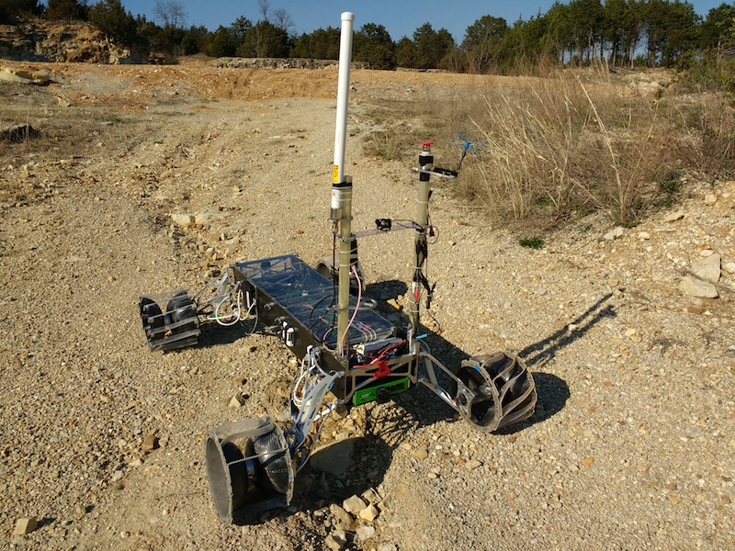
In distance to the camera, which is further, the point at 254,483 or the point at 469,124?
the point at 469,124

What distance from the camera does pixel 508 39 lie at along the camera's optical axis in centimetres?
2098

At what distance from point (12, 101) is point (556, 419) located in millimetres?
14854

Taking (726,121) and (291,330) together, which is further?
(726,121)

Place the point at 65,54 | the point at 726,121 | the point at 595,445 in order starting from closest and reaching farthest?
1. the point at 595,445
2. the point at 726,121
3. the point at 65,54

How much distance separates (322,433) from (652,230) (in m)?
3.92

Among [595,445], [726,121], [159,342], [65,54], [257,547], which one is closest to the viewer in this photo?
[257,547]

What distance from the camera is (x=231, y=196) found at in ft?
28.1

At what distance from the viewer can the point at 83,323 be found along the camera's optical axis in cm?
482

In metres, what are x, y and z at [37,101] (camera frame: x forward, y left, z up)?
(14.35, 8.26, 4.36)

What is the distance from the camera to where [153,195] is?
8656 millimetres

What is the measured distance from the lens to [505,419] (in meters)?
3.52

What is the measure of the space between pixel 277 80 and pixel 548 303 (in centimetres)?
1727

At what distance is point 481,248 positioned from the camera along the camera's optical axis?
20.5 feet

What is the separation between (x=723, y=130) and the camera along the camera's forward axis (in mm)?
6125

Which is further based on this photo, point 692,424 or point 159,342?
point 159,342

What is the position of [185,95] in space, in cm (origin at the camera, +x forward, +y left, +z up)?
(1767, 562, 556)

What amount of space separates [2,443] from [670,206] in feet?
20.0

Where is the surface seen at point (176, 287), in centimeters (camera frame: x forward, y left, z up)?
(563, 187, -12)

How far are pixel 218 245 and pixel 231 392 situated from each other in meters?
3.13

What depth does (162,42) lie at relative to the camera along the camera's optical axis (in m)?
32.0

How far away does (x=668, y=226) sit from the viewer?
18.4 ft

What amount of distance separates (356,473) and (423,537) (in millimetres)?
647
